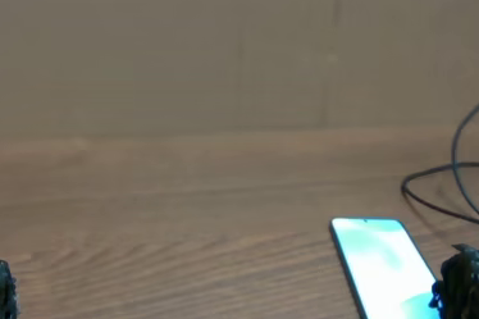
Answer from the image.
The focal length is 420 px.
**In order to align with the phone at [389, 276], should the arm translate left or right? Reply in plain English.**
The side of the gripper that the phone at [389, 276] is on is the right.

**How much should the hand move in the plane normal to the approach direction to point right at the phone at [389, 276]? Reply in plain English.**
Aligning the claw with the phone at [389, 276] in gripper coordinates takes 0.153 meters to the right and 0.199 meters down.

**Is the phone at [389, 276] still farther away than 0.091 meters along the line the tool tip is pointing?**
yep

